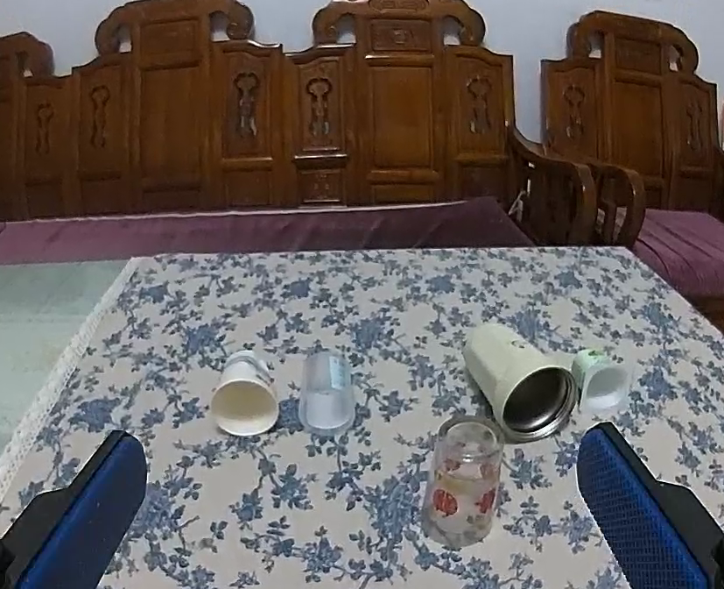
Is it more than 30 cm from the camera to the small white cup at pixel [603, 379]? yes
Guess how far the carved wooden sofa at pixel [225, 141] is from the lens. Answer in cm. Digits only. 155
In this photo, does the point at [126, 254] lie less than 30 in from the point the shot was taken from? no
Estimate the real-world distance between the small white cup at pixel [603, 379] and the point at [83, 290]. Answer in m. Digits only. 0.82
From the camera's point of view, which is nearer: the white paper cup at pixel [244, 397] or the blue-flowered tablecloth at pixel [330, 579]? blue-flowered tablecloth
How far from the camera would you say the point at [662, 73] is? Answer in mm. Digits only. 1519
